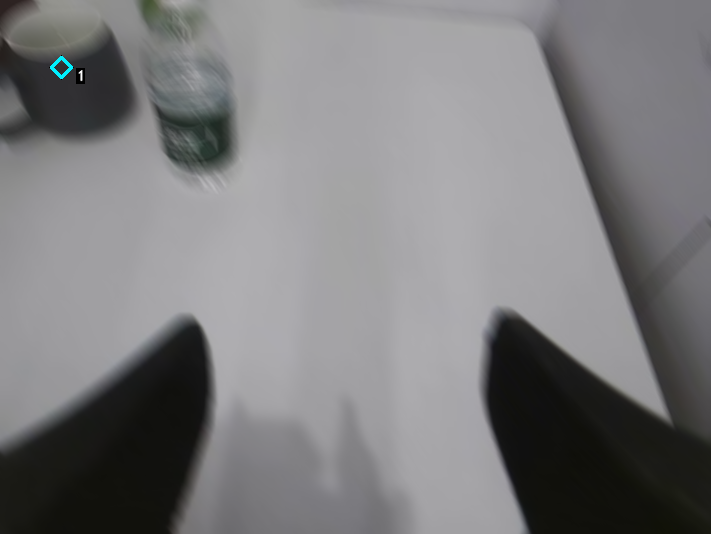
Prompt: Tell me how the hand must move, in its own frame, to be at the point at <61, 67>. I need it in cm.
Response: Left 21.6 cm, up 2.4 cm and forward 34.7 cm

